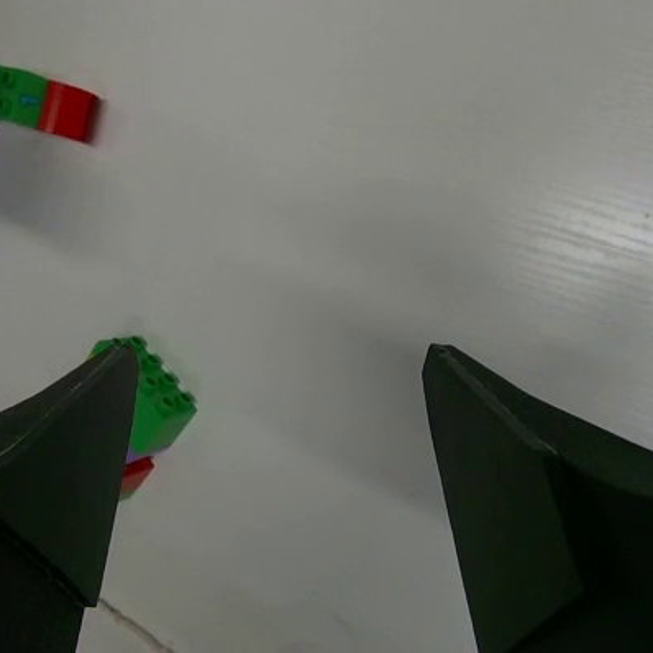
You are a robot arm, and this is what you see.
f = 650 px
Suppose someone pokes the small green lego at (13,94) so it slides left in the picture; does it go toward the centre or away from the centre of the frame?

away from the centre

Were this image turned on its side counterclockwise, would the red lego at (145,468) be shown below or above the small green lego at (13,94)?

above

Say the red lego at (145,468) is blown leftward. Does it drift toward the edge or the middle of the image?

the edge

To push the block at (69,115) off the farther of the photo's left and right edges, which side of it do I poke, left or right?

left

